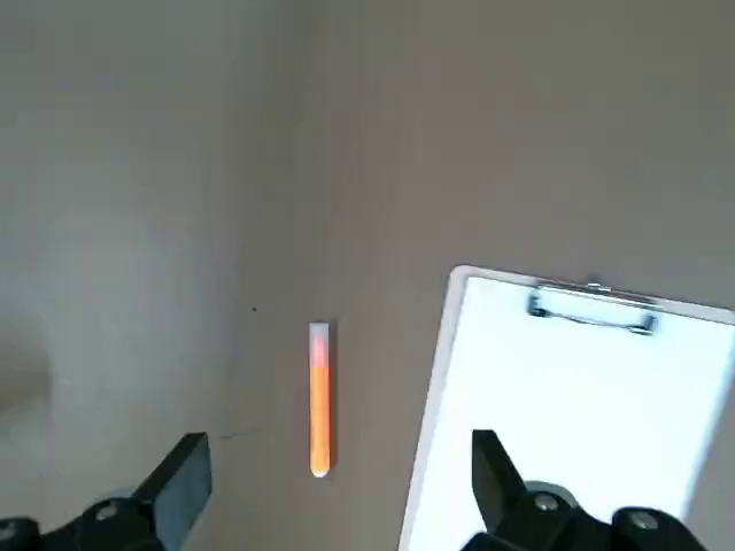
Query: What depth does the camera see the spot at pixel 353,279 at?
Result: Around 0.368 m.
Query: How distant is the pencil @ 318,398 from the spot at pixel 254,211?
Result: About 0.166 m apart.
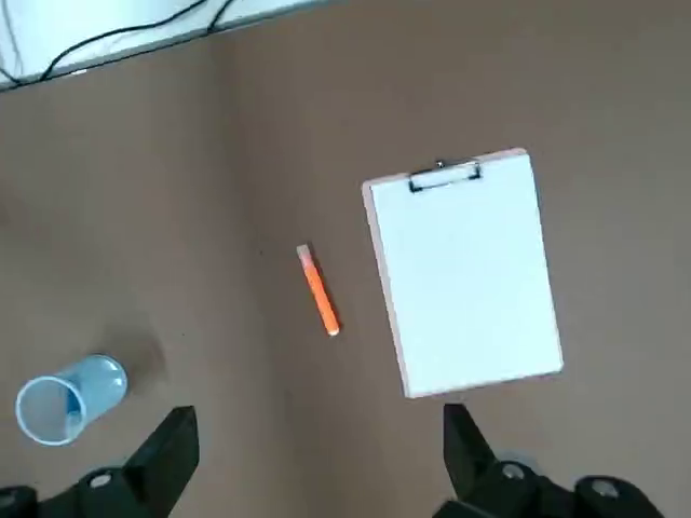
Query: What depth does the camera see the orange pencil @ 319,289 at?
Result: Around 0.580 m.
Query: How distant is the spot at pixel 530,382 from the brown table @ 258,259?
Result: About 0.418 m apart.
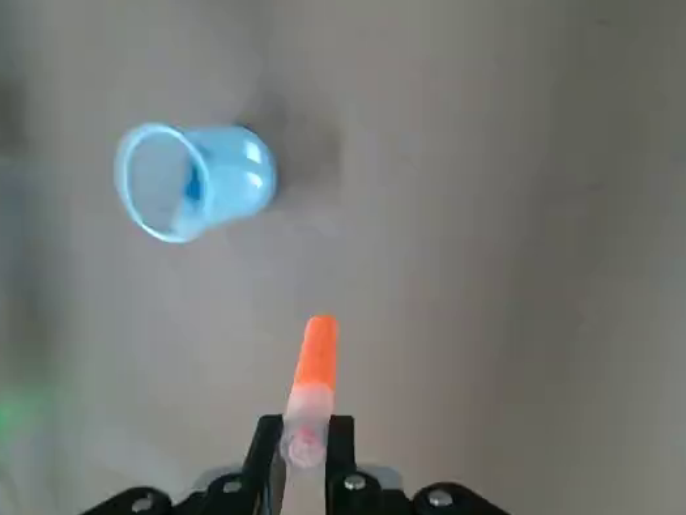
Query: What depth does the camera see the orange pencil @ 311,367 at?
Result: Around 0.187 m.
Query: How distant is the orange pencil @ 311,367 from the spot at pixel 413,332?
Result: About 0.266 m apart.
